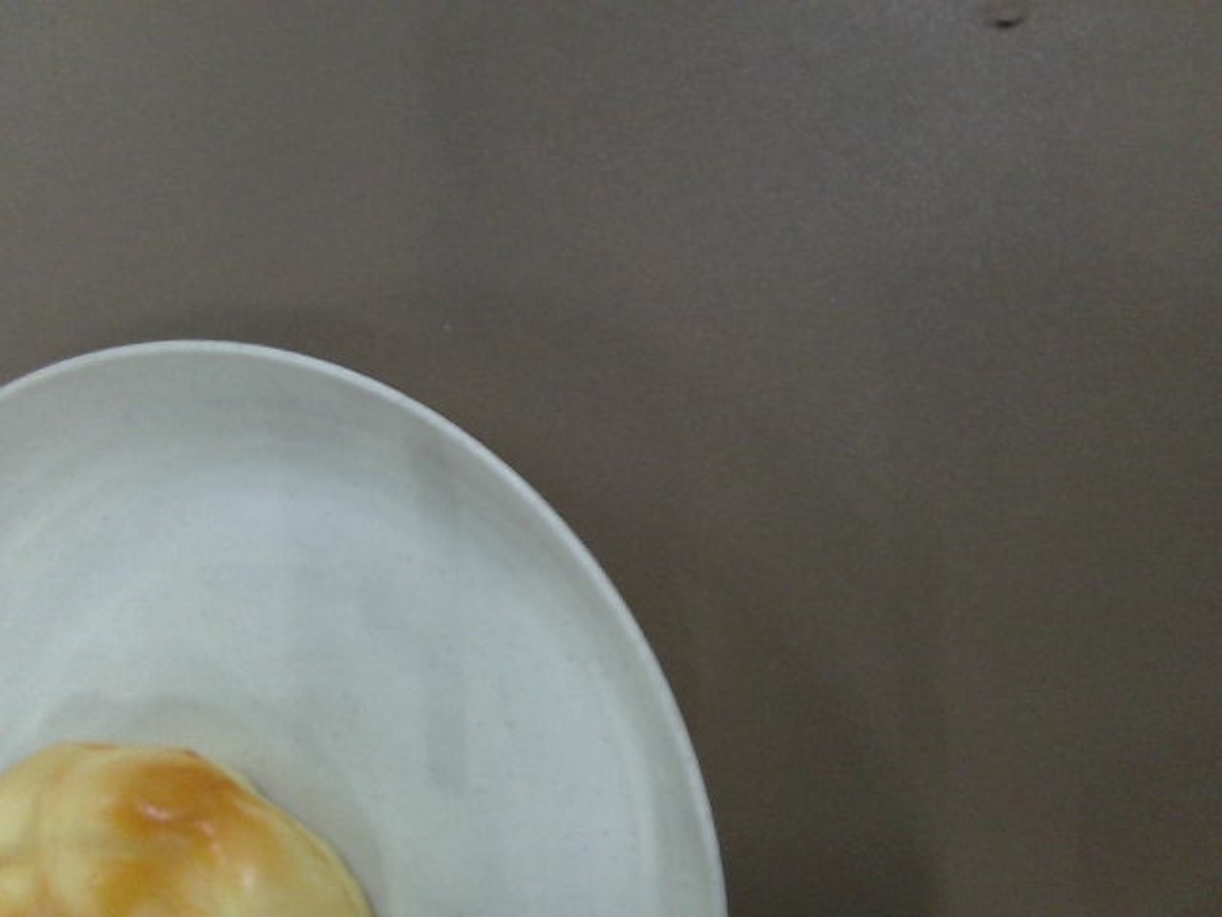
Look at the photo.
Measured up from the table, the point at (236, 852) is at 2.7 cm.
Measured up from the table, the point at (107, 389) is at 2.2 cm.
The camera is 16.6 cm above the table.
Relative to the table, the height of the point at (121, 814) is 2.8 cm.
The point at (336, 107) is 0.0 cm above the table.
